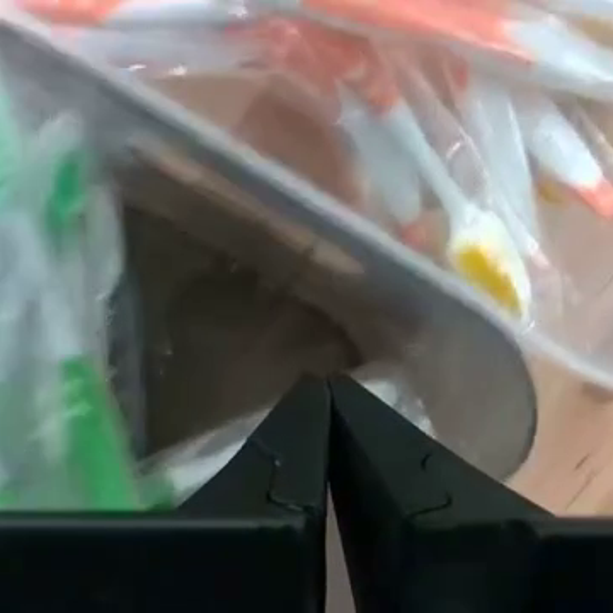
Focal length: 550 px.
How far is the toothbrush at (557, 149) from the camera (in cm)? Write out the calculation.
Actual span ≈ 5.2 cm
Edge pixels: (518, 94), (605, 216)
Span in pixels = sqrt((605 - 518)^2 + (216 - 94)^2) = 150 px
Distance = focal length * actual span / span in pixels = 550 * 5.2 / 150 = 19.1 cm
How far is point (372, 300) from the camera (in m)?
0.18
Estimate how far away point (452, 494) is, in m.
0.06
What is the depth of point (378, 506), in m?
0.07
